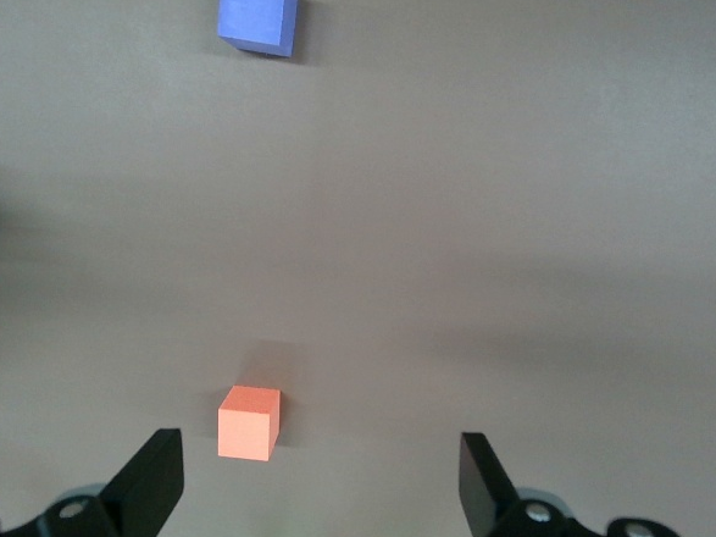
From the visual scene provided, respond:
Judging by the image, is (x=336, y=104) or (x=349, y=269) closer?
(x=336, y=104)

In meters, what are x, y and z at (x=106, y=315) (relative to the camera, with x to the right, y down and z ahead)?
(-0.310, 0.058, 0.580)

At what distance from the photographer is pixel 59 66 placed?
50.8 centimetres

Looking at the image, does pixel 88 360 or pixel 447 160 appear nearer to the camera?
pixel 447 160

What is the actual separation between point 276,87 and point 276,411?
381 mm

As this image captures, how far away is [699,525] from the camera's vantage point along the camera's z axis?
2.021 feet

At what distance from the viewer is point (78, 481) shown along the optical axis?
644 mm

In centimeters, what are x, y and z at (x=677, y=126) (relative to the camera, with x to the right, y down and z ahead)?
(33.9, -15.1, 49.7)

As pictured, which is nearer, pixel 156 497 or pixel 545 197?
pixel 156 497

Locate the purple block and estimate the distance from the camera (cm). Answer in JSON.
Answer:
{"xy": [259, 12], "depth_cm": 43.2}

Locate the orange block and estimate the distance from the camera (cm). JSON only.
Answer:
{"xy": [248, 420], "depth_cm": 54.6}

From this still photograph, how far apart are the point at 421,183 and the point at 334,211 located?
0.10 metres

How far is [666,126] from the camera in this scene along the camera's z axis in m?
0.50

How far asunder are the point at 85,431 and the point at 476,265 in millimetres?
552

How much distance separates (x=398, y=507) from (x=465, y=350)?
0.24 metres

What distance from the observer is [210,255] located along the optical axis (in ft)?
1.82

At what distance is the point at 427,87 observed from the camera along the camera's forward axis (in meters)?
0.50

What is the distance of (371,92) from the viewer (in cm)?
50.2

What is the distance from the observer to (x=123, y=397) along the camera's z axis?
60.8 centimetres
